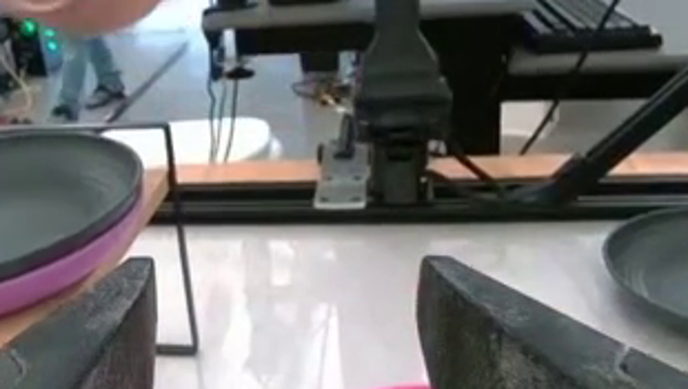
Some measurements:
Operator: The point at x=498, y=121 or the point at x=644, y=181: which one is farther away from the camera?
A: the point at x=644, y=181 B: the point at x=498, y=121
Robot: B
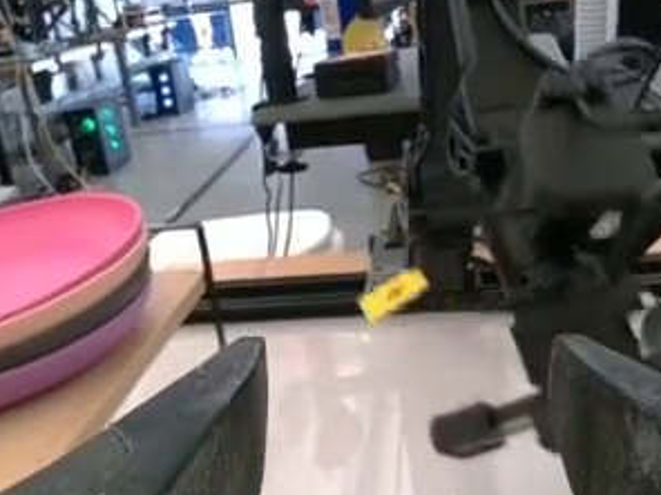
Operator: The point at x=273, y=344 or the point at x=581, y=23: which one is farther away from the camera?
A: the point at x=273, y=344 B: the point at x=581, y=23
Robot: B
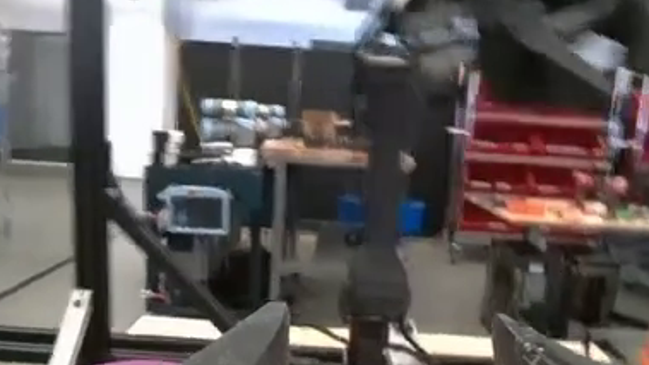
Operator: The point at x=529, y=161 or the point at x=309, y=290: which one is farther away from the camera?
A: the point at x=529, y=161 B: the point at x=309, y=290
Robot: A
